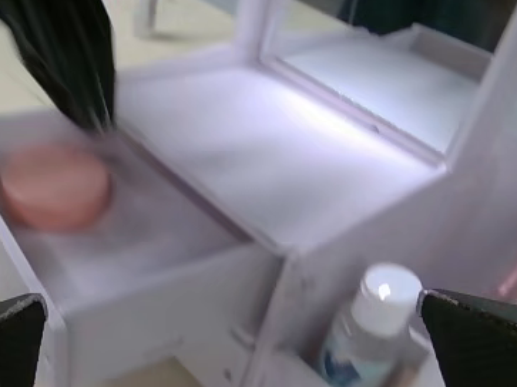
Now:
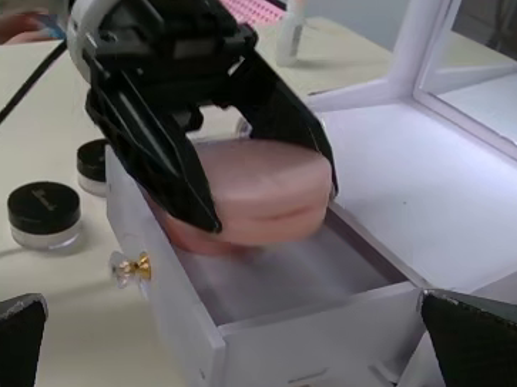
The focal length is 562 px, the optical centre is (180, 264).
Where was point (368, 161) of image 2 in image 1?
[215, 125]
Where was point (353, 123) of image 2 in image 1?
[203, 87]
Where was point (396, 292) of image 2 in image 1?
[244, 253]
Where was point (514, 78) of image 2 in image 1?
[353, 42]
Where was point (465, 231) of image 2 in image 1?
[308, 188]
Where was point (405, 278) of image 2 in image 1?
[251, 238]
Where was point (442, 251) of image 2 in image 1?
[286, 209]
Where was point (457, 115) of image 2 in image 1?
[301, 78]
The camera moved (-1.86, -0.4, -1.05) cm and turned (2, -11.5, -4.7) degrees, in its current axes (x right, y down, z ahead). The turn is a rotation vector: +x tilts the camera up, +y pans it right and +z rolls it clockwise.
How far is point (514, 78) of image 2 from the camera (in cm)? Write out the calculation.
In image 1: (353, 42)
Lens distortion: too large to triangulate
Estimated depth: about 41.5 cm
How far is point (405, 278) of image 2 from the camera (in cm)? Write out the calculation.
In image 1: (251, 238)
Lens distortion: small
With the camera's turn undone = (251, 238) rotated by (-2, 11.5, 4.7) degrees = (371, 268)
Disparity in x = 371 - 405 = -34 px
Pixels from centre = 371 - 180 = 191 px
Depth = (focal length * move right - pixels from centre * move ahead) / disparity = (562 * (-1.86) - 191 * (-1.05)) / (-34) = (-1045.32 - (-200.55)) / (-34) = -844.77 / (-34) = 24.8 cm
